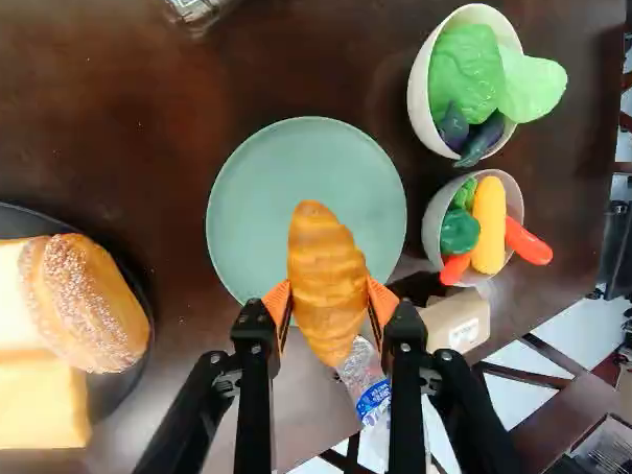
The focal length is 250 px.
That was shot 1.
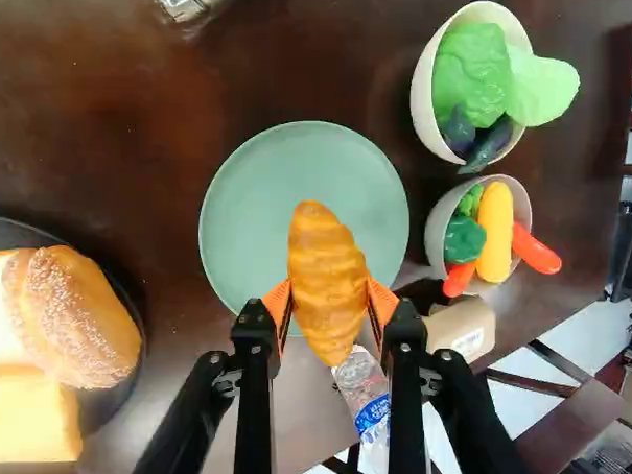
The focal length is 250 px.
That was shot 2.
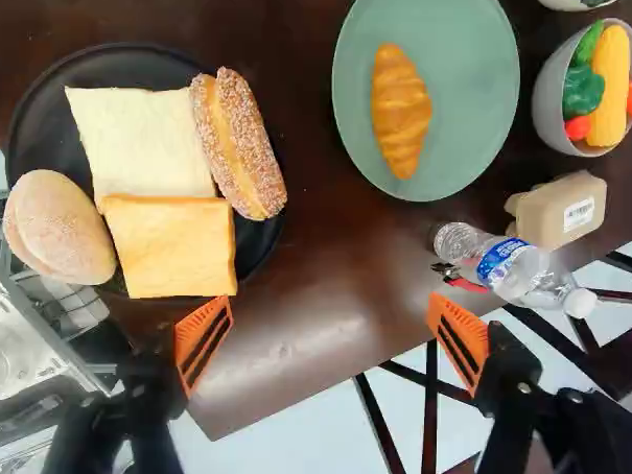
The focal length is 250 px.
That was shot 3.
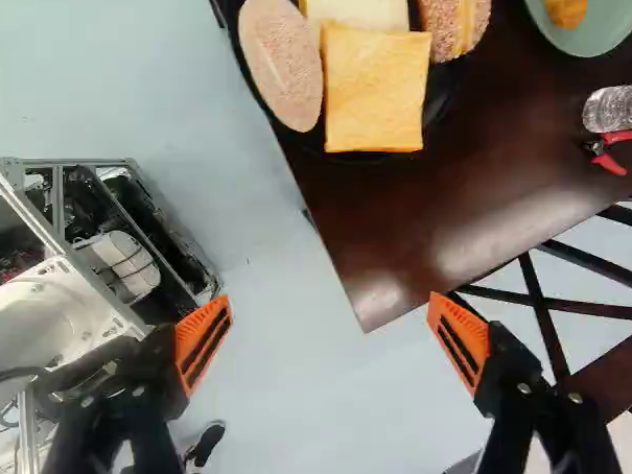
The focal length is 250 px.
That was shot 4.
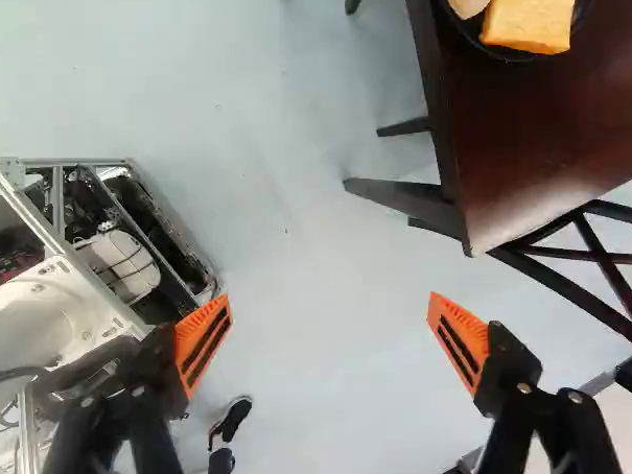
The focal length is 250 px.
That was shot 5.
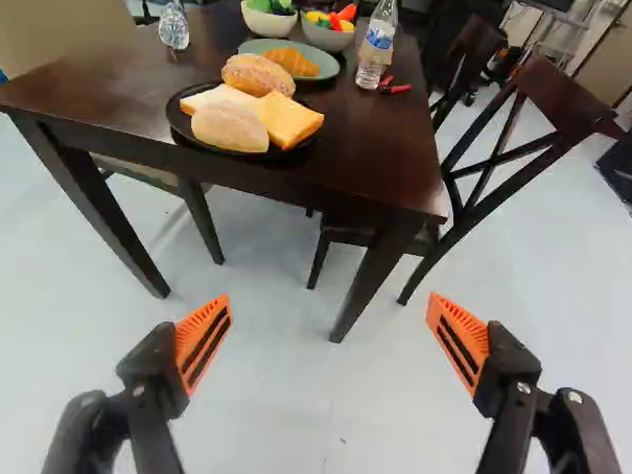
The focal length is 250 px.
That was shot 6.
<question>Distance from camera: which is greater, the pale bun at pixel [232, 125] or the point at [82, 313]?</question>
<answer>The point at [82, 313] is deeper.</answer>
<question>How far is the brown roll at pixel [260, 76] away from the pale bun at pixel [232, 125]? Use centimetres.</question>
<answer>Looks like 17.6 centimetres.</answer>
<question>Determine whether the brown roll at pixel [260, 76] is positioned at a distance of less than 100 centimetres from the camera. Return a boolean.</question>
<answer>true</answer>
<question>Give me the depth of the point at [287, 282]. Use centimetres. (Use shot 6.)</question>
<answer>The depth is 104.0 centimetres.</answer>
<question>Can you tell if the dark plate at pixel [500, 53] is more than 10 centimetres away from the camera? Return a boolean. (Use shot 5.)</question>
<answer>true</answer>
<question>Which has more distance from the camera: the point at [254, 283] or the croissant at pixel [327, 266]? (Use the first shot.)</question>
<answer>The point at [254, 283] is further.</answer>
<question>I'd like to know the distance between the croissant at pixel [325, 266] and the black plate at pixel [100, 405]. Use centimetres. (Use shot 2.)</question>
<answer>It's about 29.2 centimetres.</answer>
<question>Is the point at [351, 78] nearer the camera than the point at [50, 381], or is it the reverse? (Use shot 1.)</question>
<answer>The point at [50, 381], it seems.</answer>
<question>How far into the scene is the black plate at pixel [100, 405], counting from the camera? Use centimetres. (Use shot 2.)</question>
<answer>Roughly 25.7 centimetres from the viewpoint.</answer>
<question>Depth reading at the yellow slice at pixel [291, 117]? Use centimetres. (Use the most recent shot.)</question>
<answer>It's about 42.9 centimetres away.</answer>
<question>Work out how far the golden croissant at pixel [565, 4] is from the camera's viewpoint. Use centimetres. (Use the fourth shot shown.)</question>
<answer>It's roughly 27.0 centimetres from the lens.</answer>
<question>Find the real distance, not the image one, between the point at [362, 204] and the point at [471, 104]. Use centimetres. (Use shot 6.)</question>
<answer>My estimate is 323.5 centimetres.</answer>
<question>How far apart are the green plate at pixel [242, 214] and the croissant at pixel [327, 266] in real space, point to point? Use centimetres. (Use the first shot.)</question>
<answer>I get 15.3 centimetres.</answer>
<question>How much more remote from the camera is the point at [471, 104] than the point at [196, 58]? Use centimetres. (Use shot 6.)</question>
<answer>215.7 centimetres, approximately.</answer>
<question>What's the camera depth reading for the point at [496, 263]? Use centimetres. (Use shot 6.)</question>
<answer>The point at [496, 263] sits about 128.3 centimetres away.</answer>
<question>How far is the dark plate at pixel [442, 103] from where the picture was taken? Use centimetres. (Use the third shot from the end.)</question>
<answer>Maybe 28.9 centimetres.</answer>
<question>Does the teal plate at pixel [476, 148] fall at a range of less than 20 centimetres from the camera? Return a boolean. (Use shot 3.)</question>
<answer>false</answer>
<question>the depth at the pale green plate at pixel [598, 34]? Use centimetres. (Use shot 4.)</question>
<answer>About 30.2 centimetres.</answer>
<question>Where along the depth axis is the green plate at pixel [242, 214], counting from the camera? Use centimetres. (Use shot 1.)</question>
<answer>The depth is 28.6 centimetres.</answer>
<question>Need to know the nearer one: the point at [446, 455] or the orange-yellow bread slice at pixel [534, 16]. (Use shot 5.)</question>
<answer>That's the orange-yellow bread slice at pixel [534, 16].</answer>
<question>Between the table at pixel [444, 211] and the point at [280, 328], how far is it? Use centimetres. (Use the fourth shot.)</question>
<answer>About 99.0 centimetres apart.</answer>
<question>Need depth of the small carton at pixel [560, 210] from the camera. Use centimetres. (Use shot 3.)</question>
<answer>Maybe 32.3 centimetres.</answer>
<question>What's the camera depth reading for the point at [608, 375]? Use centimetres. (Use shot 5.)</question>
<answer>About 178.2 centimetres.</answer>
